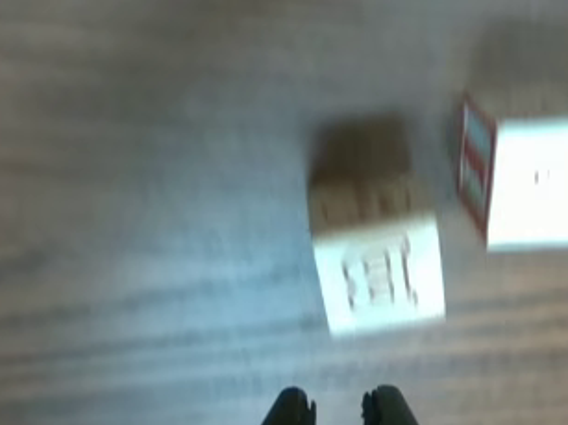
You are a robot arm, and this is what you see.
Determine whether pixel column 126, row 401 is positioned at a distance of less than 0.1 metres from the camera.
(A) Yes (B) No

B

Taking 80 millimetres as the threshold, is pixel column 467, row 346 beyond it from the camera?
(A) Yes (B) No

A

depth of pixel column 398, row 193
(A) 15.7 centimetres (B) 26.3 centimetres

A

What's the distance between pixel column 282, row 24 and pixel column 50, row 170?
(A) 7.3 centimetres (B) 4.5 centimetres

A

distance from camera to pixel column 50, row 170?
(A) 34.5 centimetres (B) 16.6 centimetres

B

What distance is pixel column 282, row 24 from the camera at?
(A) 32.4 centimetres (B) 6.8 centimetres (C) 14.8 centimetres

C

